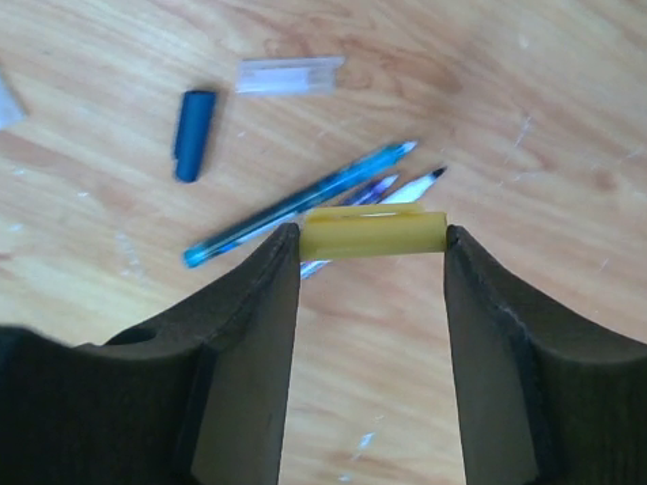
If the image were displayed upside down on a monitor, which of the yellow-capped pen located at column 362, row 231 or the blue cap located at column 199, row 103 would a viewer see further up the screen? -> the yellow-capped pen
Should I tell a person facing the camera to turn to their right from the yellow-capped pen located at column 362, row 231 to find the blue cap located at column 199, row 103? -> yes
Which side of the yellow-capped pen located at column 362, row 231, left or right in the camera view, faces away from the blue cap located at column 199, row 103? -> right
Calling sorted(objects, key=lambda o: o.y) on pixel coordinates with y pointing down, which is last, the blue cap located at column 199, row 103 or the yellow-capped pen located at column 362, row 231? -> the yellow-capped pen
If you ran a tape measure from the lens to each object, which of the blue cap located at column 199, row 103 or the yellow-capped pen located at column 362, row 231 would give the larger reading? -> the blue cap
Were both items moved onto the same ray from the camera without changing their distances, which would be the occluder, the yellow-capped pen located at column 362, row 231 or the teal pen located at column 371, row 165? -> the yellow-capped pen
